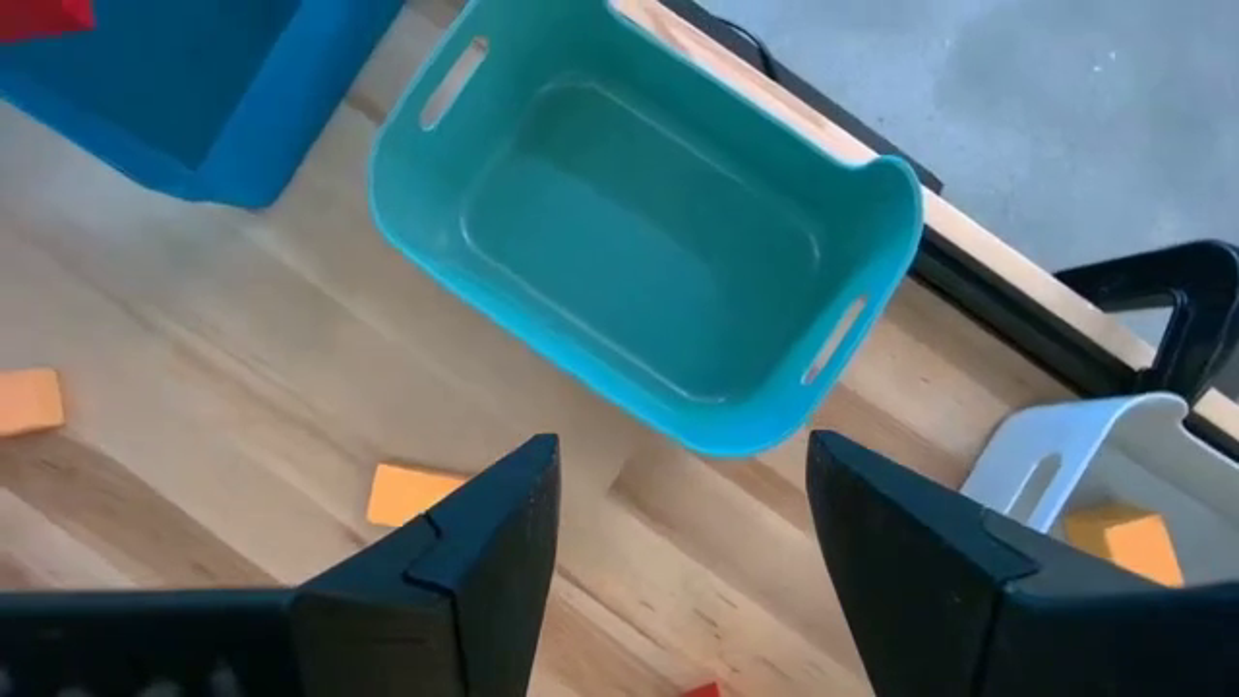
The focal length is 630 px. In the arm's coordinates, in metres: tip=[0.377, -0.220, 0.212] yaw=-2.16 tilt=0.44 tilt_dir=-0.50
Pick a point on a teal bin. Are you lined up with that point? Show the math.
Teal bin: at (639, 254)
Spot straight below the gripper: (670, 426)
Error right in the image ~ -0.015 m
Error up in the image ~ 0.087 m
Image right, in the arm's axes = (cos(yaw), sin(yaw)) = (cos(-2.16), sin(-2.16)) = (-0.556, -0.831)
Image up, in the arm's axes = (-sin(yaw), cos(yaw)) = (0.831, -0.556)
Move = error right * image right + error up * image up = -0.015 * (-0.556, -0.831) + 0.087 * (0.831, -0.556) = (0.081, -0.036) m
Target = tip + move = (0.377, -0.220) + (0.081, -0.036) = (0.458, -0.256) m
Length of the move = sqrt(0.081**2 + (-0.036)**2) = 0.089 m
Lined up (within 0.02 m)? 0.089 >= 0.02, so no
